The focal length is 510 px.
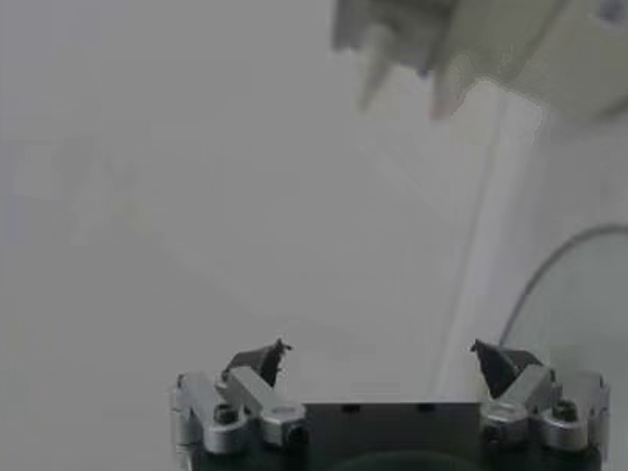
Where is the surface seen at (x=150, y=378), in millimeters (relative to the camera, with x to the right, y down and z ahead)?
(-202, 177, 654)

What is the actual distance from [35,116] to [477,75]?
1.836 feet

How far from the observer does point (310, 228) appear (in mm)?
672

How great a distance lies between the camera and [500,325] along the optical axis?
0.492m

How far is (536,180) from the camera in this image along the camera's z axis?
0.493 metres

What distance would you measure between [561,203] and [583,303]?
0.353 ft

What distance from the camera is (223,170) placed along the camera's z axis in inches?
26.38

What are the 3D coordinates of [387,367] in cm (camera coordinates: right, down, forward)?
(9.6, 17.2, 66.4)

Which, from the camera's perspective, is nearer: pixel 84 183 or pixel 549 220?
pixel 549 220

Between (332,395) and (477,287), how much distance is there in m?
0.235

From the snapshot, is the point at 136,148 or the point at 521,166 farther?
the point at 136,148

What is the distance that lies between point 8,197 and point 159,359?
273 mm

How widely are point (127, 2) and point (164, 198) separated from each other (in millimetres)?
257

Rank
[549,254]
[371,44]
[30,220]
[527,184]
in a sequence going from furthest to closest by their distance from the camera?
1. [30,220]
2. [527,184]
3. [549,254]
4. [371,44]

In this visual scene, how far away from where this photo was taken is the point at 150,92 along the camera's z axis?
670mm

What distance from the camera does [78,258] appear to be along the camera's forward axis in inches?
25.90

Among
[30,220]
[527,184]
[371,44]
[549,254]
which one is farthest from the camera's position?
[30,220]

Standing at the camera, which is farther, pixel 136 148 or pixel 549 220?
pixel 136 148

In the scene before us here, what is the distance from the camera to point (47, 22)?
2.201ft

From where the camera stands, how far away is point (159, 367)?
0.656 metres

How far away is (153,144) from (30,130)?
15.1cm

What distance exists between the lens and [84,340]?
65.3 centimetres

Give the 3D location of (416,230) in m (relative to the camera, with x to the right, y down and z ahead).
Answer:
(0.138, -0.007, 0.677)
